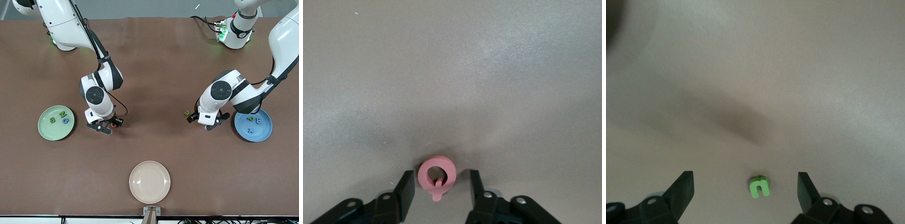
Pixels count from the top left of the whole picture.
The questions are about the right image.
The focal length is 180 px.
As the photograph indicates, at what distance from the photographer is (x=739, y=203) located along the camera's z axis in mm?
241

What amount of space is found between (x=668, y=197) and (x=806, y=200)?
0.09 meters

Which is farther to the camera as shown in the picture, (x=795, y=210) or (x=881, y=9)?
(x=795, y=210)

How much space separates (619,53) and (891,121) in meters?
0.32

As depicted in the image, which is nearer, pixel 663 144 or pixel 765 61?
pixel 765 61

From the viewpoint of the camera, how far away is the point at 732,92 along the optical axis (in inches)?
8.15

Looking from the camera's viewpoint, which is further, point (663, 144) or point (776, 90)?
point (663, 144)

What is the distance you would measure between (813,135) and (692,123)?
14.5 cm

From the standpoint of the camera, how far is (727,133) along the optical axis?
219mm

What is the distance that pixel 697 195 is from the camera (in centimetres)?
24.0

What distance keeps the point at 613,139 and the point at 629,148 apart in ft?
0.07

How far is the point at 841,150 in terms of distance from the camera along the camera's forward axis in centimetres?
21.8

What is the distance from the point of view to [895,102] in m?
0.20

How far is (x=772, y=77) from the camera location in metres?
0.20

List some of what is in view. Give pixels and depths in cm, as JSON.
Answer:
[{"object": "letter", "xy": [758, 184], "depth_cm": 22.4}]

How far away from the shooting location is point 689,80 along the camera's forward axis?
0.675ft

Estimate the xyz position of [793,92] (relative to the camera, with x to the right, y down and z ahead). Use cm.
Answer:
(4.1, -2.5, 20.4)

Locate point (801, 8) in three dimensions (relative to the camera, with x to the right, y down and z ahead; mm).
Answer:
(46, -109, 185)
